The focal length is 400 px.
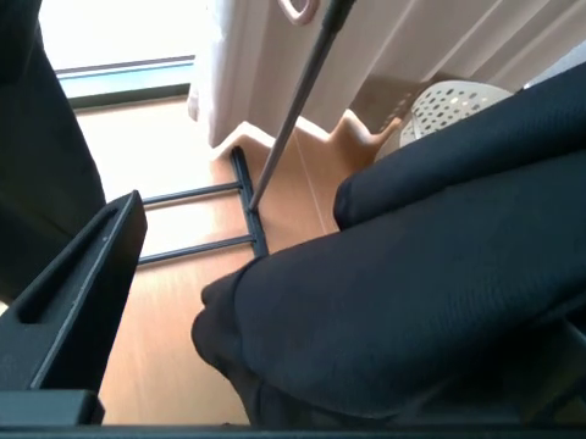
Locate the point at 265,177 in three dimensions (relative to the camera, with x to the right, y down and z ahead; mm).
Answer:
(-63, -95, 880)

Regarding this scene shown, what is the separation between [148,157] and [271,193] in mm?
363

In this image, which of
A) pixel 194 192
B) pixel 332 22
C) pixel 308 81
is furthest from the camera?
pixel 194 192

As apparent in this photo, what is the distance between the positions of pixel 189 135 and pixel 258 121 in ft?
0.68

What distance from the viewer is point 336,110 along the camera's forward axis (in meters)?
1.12

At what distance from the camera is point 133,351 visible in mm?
940

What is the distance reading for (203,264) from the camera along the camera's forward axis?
1.05 metres

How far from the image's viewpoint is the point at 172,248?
103.6 centimetres

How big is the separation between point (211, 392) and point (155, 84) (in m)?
0.85

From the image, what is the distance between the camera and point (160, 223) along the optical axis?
1047mm

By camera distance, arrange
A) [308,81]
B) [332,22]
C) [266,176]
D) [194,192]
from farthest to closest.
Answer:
[194,192], [266,176], [308,81], [332,22]

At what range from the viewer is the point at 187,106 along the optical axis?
46.42 inches

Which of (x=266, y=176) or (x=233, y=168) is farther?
(x=233, y=168)

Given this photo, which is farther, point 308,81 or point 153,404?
point 153,404

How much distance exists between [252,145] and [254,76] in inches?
10.27

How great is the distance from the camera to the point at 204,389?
0.95 meters

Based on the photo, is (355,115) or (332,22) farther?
(355,115)

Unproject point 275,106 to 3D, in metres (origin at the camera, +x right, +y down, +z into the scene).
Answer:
(-0.050, -0.302, 1.057)

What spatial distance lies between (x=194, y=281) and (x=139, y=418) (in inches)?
13.68

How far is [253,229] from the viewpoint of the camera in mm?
1083

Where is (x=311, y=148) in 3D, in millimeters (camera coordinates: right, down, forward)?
(55, -220, 1224)

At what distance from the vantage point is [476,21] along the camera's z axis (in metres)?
0.84

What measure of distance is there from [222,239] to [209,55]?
48.3 cm
